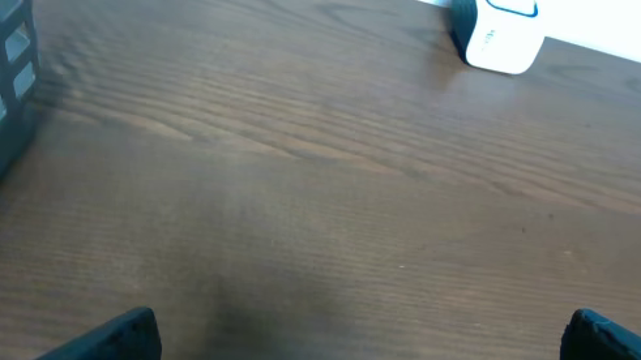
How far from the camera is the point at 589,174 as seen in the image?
395 millimetres

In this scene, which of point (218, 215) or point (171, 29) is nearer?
point (218, 215)

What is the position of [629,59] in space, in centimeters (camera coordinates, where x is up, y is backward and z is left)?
(19.6, -64.2, -50.2)

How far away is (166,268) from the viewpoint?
0.24 meters

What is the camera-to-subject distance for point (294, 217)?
27.8 cm

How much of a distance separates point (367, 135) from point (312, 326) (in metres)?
0.17

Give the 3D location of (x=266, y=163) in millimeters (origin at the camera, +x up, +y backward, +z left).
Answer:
(11, -305, 37)

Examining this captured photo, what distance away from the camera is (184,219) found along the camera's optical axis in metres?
0.26

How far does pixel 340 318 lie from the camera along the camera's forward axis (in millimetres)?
238

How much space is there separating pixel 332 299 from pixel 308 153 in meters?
0.12

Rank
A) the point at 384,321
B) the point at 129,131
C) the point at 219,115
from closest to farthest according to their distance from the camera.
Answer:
the point at 384,321
the point at 129,131
the point at 219,115

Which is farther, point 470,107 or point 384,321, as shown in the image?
point 470,107

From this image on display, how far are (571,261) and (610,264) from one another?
0.04 metres

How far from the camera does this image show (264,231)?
26.6cm

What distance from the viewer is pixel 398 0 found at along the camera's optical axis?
557mm

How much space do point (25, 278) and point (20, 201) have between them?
0.05 m

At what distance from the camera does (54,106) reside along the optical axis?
295 mm

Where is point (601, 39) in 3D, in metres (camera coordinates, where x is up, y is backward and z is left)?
(0.222, -0.629, -0.442)

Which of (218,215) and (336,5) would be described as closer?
(218,215)

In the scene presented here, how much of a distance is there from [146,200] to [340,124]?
0.528 feet

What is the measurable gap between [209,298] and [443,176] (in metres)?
0.20

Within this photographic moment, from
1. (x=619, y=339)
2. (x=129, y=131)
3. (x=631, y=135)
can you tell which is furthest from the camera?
(x=631, y=135)

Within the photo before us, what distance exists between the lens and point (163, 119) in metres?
0.31
